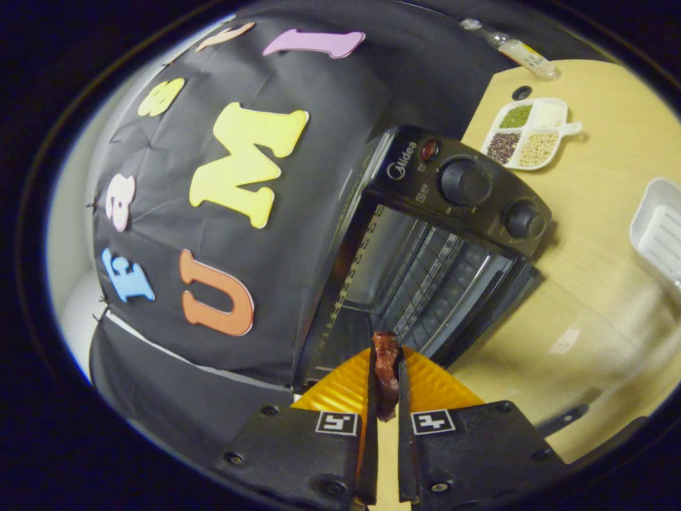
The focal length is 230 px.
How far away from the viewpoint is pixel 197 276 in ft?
2.125

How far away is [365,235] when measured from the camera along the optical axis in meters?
0.152

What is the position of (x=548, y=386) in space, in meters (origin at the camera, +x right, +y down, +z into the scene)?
(0.179, 0.142, 0.103)

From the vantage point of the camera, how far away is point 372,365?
0.112m

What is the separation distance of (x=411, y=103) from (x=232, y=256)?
0.684 metres

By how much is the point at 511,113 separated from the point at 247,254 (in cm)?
72.1

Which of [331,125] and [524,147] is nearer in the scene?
[524,147]

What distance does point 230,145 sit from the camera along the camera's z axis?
515 millimetres

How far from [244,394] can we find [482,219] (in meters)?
1.064

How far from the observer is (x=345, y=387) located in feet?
0.300

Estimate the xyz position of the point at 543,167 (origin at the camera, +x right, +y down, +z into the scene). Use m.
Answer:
(0.253, -0.138, 0.185)

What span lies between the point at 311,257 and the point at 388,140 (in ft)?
1.665

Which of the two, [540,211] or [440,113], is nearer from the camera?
[540,211]

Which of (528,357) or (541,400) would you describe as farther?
(528,357)

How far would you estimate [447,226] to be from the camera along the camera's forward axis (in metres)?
0.152

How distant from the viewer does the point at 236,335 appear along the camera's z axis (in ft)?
2.342

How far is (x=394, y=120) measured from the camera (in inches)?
18.30
